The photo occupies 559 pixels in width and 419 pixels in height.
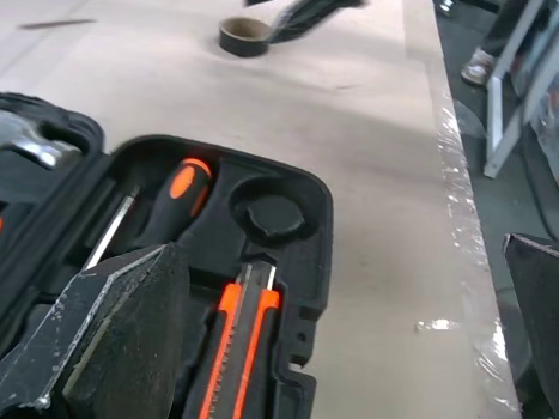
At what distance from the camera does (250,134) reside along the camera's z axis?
0.35 m

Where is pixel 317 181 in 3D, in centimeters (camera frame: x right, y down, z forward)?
(2.3, -1.7, 28.6)

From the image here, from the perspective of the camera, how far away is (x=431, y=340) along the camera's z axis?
24.8cm

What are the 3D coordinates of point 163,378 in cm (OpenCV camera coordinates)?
(-2.0, 3.0, 8.1)

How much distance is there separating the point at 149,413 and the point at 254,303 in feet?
0.52

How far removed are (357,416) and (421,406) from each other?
35 mm

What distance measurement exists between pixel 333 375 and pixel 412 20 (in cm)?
48.1

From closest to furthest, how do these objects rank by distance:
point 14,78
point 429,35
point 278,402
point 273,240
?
1. point 278,402
2. point 273,240
3. point 14,78
4. point 429,35

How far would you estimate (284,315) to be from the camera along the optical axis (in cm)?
22.6

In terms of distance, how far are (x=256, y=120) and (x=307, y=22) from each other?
0.09m

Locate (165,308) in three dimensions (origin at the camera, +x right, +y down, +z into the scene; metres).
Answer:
(-0.020, 0.018, 0.084)

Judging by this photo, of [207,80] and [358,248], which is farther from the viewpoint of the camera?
[207,80]

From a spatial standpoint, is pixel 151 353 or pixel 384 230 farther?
pixel 384 230

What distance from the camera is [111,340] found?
0.205 ft

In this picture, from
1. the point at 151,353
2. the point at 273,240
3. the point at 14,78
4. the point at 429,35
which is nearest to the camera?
the point at 151,353

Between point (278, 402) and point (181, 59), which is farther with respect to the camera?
point (181, 59)

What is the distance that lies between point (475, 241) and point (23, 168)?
286 mm

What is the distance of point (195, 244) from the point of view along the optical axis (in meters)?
0.25

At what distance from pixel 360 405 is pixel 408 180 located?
183 millimetres

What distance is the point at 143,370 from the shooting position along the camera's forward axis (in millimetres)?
71

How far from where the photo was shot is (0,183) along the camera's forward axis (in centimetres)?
26.4

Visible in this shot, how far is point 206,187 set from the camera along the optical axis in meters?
0.29

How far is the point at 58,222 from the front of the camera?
24.4 cm
